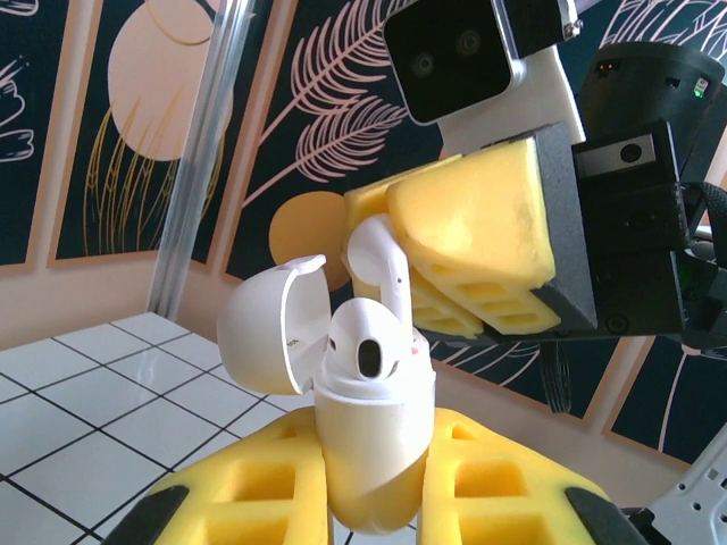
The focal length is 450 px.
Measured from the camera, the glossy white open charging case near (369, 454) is 7.0 centimetres away.
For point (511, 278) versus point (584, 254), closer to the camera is point (511, 278).
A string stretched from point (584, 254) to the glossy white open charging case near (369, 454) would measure 8.3 centimetres.
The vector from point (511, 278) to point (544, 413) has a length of 70.3 centimetres.
